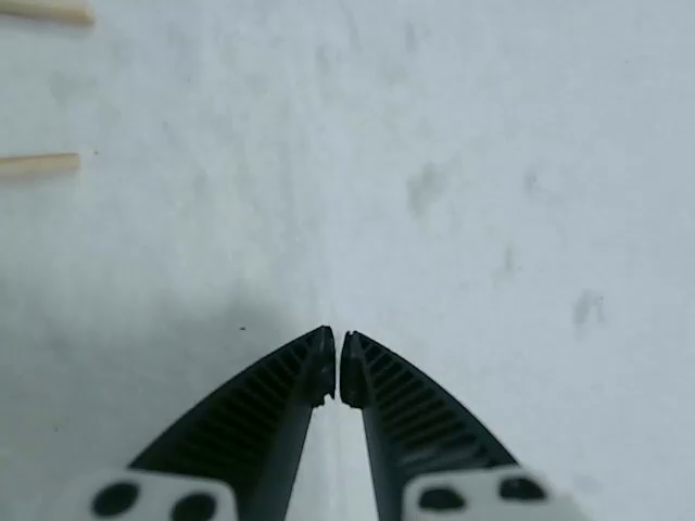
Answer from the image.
Find the distance between the spot at pixel (346, 220) and the camera. I need it in cm. Leave out the unit.
Answer: 17.7
Checking: how far is the spot at pixel (669, 297) from my camera right now, in cm? Leave out the unit.
Answer: 23.2
What depth would a depth sensor at the camera report for the spot at pixel (657, 281), in cm? Leave out the unit.
Answer: 23.0
how far between the spot at pixel (346, 220) and the spot at pixel (669, 297)
I need it in cm. Leave out the unit.
Answer: 16.4
Is the separation between the spot at pixel (540, 316) and the camera under 40 centimetres?
Answer: yes
